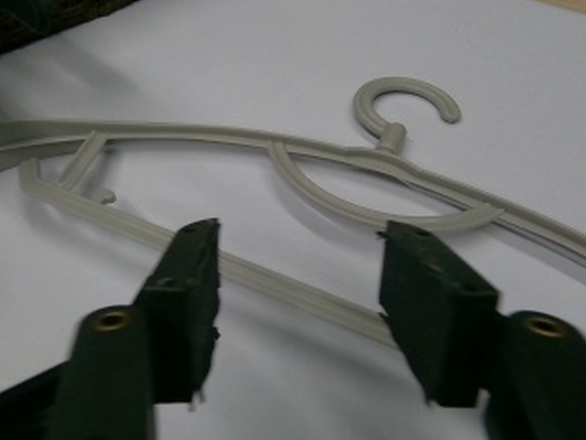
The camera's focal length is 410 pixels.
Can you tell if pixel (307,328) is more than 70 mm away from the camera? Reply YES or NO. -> YES.
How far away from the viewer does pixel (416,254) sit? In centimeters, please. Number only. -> 8.7
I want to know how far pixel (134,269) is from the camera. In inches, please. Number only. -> 7.6
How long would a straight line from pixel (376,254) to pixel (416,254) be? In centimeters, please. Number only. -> 11.4
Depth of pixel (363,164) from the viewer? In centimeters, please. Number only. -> 23.2
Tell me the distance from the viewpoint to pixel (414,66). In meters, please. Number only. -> 0.292
